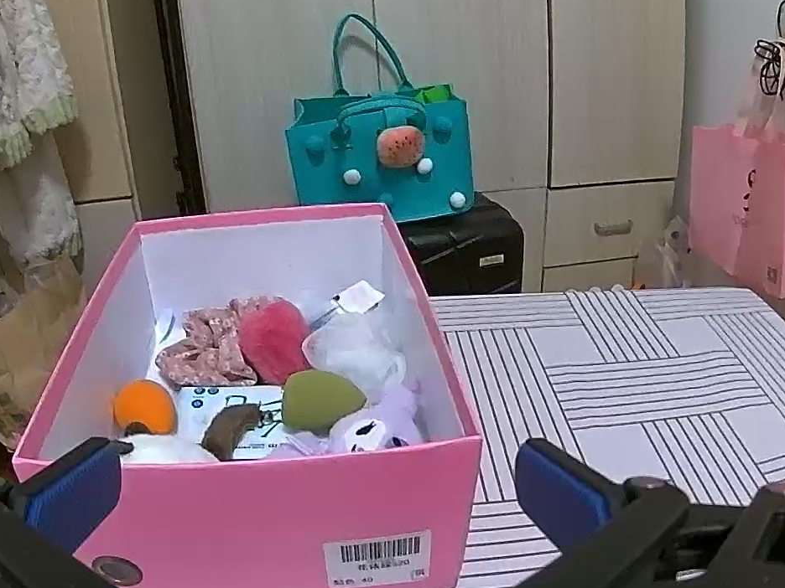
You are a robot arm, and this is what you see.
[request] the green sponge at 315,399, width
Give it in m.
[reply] 0.046 metres
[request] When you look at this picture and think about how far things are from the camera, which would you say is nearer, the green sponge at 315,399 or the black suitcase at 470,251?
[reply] the green sponge
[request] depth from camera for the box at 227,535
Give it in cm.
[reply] 25.7 centimetres
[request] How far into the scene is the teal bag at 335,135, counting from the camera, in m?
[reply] 0.938 metres
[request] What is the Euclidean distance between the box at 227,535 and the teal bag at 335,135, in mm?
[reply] 771 millimetres
